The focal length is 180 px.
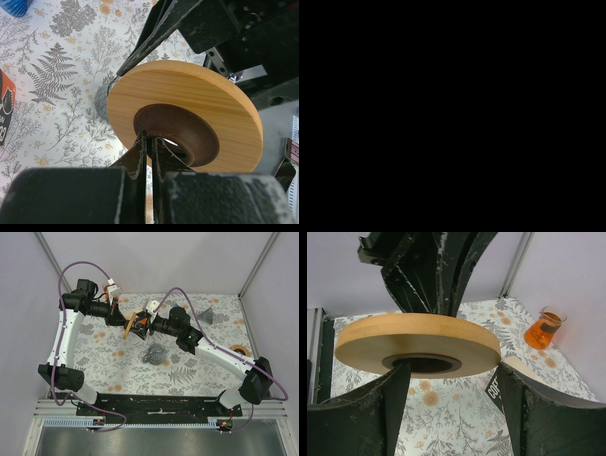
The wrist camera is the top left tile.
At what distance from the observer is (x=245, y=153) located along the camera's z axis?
12.3cm

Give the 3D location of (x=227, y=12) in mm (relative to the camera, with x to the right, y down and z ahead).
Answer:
(57, -76, 137)

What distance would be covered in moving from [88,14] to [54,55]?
6.06 inches

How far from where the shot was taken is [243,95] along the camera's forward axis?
0.348 ft

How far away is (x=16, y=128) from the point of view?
37.9 centimetres

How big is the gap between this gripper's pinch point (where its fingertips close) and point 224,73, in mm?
103

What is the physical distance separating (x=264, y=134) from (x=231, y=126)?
67.5 centimetres

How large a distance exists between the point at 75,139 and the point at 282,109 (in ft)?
2.589

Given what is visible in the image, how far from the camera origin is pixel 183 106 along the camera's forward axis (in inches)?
4.72

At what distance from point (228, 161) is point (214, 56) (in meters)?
0.102

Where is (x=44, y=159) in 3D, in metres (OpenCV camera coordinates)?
(-0.231, 0.101, 0.389)

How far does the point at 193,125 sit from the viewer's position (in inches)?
4.97

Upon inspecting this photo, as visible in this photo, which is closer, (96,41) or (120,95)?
(120,95)

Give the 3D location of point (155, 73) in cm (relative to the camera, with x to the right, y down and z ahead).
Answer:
(0.2, -2.4, 11.1)

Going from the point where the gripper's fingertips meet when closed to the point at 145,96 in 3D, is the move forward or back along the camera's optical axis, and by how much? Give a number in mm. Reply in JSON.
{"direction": "back", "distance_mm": 20}

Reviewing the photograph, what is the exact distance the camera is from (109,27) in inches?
20.04

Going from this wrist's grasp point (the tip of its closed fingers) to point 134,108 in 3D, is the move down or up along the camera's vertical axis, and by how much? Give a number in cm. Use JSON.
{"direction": "up", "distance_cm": 2.3}

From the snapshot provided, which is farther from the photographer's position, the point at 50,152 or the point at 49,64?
the point at 49,64

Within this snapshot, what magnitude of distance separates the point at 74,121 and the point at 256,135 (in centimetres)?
40.0

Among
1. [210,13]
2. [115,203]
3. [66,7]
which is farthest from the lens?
[66,7]

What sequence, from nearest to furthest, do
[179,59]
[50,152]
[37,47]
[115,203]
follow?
[115,203]
[50,152]
[37,47]
[179,59]

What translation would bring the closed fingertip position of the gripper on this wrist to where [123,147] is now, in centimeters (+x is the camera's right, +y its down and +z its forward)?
(-7.0, 6.8, 31.3)

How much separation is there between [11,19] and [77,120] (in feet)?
0.897

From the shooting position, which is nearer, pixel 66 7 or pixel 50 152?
pixel 50 152

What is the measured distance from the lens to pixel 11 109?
1.211 feet

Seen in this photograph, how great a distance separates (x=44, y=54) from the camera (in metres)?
0.428

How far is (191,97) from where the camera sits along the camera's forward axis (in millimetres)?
111
